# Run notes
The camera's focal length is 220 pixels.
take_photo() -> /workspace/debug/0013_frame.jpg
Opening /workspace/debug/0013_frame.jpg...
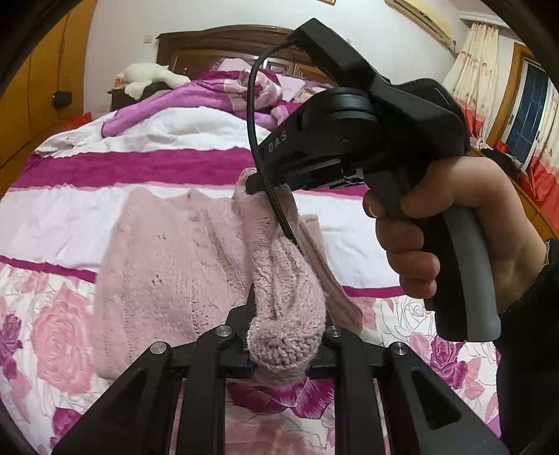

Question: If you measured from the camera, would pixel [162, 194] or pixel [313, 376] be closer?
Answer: Pixel [313, 376]

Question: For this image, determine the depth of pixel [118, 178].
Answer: 30.5cm

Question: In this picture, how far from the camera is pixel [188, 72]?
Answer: 118.1cm

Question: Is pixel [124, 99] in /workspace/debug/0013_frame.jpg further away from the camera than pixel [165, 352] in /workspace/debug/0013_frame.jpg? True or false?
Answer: True

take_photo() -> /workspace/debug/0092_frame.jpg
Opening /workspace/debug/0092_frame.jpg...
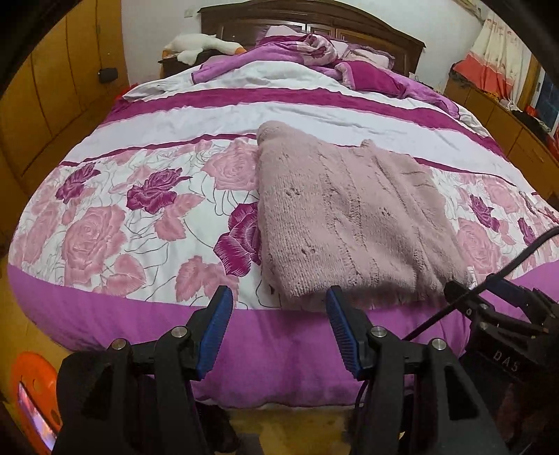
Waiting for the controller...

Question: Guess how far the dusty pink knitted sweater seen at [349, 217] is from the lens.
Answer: 15.4cm

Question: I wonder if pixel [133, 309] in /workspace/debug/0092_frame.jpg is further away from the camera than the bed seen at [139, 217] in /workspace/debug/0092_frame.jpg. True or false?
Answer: False

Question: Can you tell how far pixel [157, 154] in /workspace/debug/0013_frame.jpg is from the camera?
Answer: 38.9cm

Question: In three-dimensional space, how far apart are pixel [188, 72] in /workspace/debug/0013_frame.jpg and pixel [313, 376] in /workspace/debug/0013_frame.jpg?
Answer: 185.4cm

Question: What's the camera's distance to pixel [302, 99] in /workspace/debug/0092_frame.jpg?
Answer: 44.2cm

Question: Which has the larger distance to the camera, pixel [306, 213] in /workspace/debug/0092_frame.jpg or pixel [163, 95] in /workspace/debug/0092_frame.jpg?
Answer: Pixel [163, 95] in /workspace/debug/0092_frame.jpg

